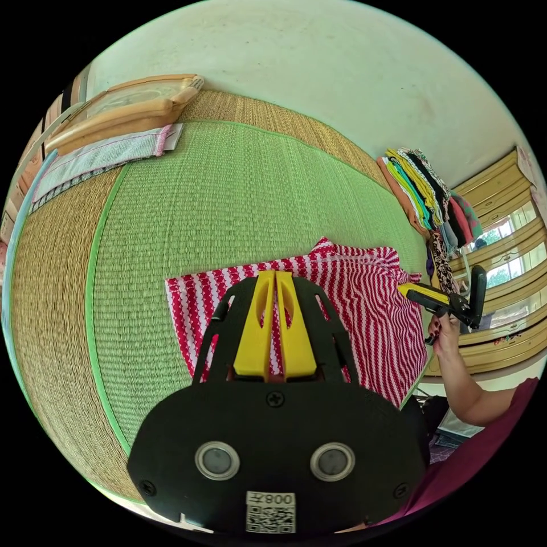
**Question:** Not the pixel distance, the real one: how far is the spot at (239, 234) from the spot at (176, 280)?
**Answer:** Roughly 11.9 centimeters.

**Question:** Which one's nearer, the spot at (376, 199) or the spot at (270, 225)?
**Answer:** The spot at (270, 225) sits closer.

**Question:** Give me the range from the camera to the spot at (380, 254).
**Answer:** Close to 37.4 centimeters.

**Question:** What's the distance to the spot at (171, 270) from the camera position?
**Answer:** Roughly 19.0 centimeters.

